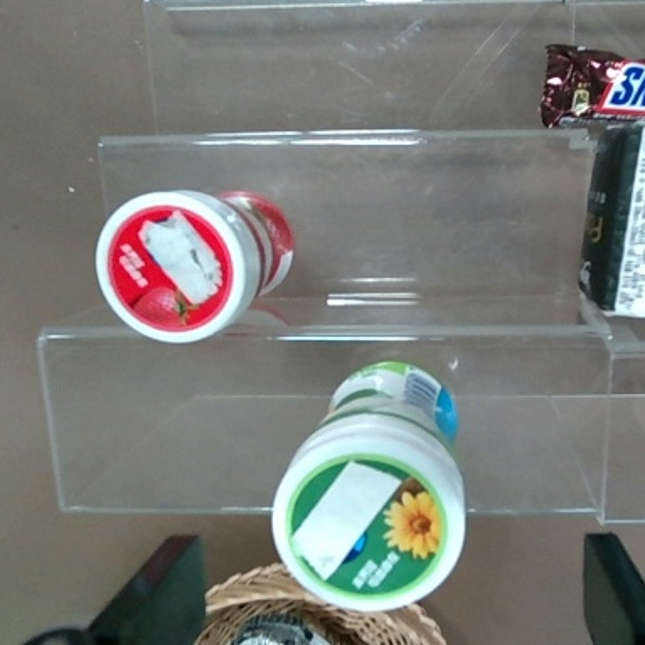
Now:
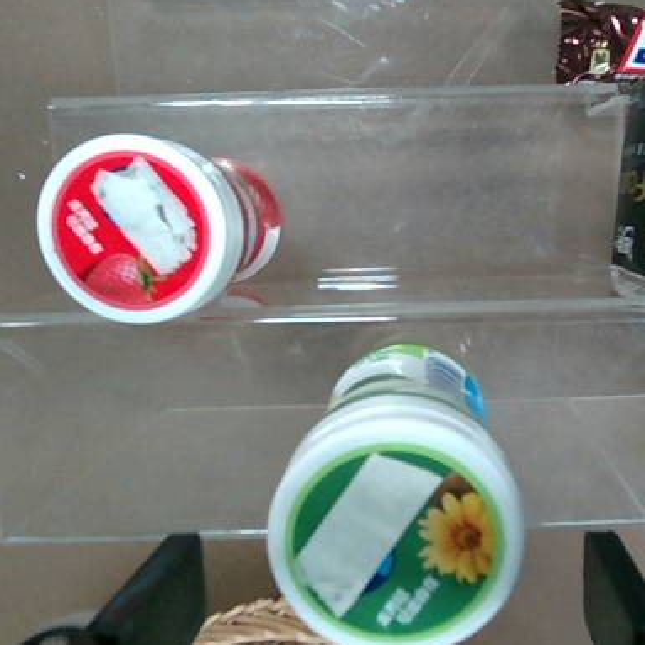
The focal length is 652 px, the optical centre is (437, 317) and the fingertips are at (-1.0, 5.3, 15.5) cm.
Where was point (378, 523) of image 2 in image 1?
[354, 512]
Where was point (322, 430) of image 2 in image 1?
[314, 441]
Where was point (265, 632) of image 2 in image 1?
[277, 591]
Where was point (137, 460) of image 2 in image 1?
[173, 447]
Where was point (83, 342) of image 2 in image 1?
[130, 353]
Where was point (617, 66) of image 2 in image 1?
[595, 106]
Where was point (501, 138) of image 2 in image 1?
[486, 176]
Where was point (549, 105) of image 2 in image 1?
[530, 146]
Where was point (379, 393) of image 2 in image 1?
[360, 411]
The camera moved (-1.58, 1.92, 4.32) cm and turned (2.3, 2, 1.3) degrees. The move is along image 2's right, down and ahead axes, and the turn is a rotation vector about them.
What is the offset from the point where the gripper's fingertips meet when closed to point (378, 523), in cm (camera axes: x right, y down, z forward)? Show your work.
Same point in image 1: (354, 512)
Lens distortion: small
Corrected for the turn = (354, 512) rotated by (-2.3, -2, -1.3) degrees = (334, 544)
Shift in x = 334 - 378 = -44 px
Pixels from centre = 334 - 437 = -103 px
Depth = (focal length * move right - pixels from centre * move ahead) / shift = (652 * (-1.58) - (-103) * 4.32) / (-44) = (-1030.16 - (-444.96)) / (-44) = -585.2 / (-44) = 13.3 cm
Right of the camera = (x - centre x) * depth / focal length = (378 - 437) * 13.3 / 652 = -1.2 cm
Down from the camera = (y - centre y) * depth / focal length = (523 - 317) * 13.3 / 652 = 4.2 cm
From the fingertips = (right, down, depth) - fingertips = (-1.2, 4.2, 13.3) - (-1.0, 5.3, 15.5) = (-0.2, -1.1, -2.2) cm
Is that point where the fingertips would close? maybe
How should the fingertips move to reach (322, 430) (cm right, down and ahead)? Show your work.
Same point in image 1: (314, 441)
Lens distortion: small
Corrected for the turn = (314, 441) rotated by (-2.3, -2, -1.3) degrees = (292, 472)
Shift in y = 472 - 430 = 42 px
Pixels from centre = 472 - 317 = 155 px
Depth = (focal length * move down - pixels from centre * move ahead) / shift = (652 * 1.92 - 155 * 4.32) / 42 = (1251.84 - 669.6) / 42 = 582.24 / 42 = 13.9 cm
Right of the camera = (x - centre x) * depth / focal length = (322 - 437) * 13.9 / 652 = -2.5 cm
Down from the camera = (y - centre y) * depth / focal length = (430 - 317) * 13.9 / 652 = 2.4 cm
From the fingertips = (right, down, depth) - fingertips = (-2.5, 2.4, 13.9) - (-1.0, 5.3, 15.5) = (-1.5, -2.9, -1.6) cm
Is that point where the fingertips would close? no
